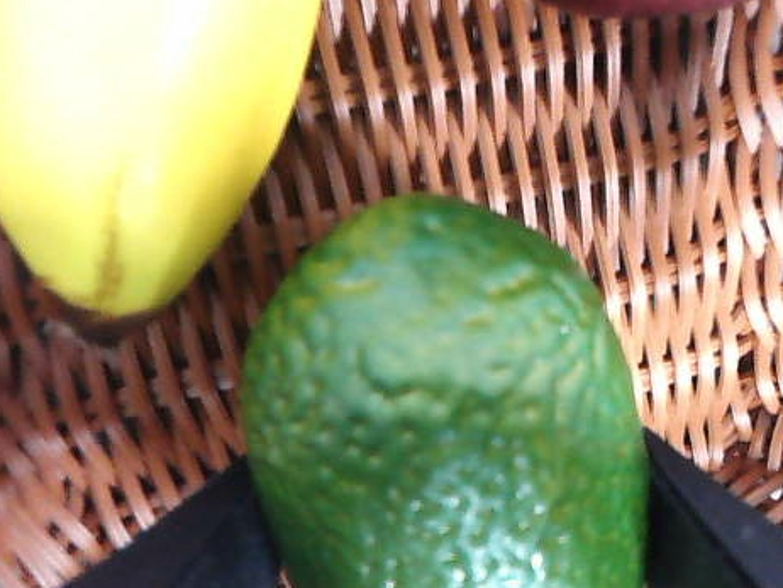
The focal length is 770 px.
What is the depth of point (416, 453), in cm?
8.3
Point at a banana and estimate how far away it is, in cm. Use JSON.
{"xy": [133, 4], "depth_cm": 8.2}
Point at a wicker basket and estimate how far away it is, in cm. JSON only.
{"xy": [765, 173], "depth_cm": 13.8}
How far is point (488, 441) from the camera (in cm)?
8.3
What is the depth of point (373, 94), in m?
0.126
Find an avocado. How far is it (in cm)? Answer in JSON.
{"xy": [448, 454], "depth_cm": 8.3}
